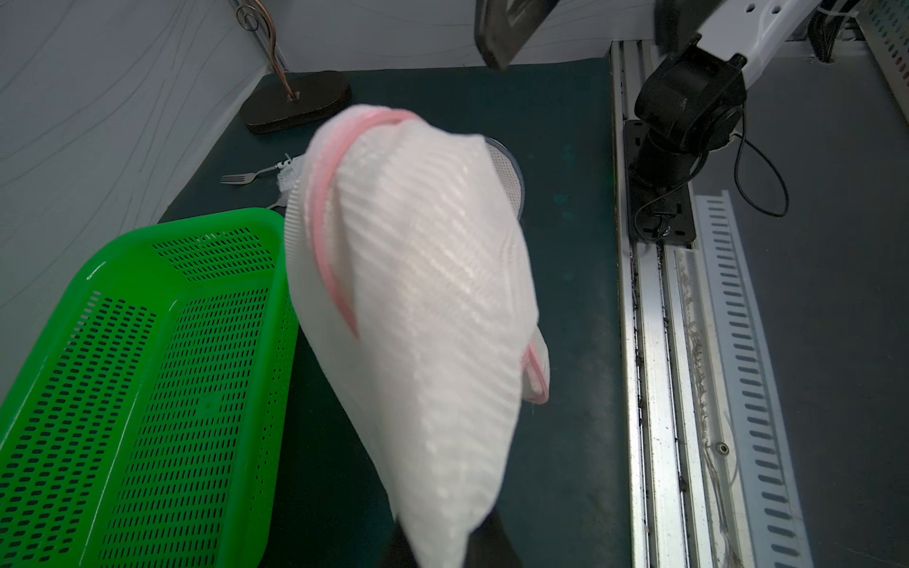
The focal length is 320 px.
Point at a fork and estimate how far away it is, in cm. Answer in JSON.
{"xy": [235, 178], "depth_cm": 55.2}
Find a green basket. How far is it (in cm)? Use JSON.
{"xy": [147, 403], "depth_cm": 37.7}
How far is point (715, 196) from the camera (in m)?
0.401
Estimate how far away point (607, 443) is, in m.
0.303
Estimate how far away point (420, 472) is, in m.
0.063
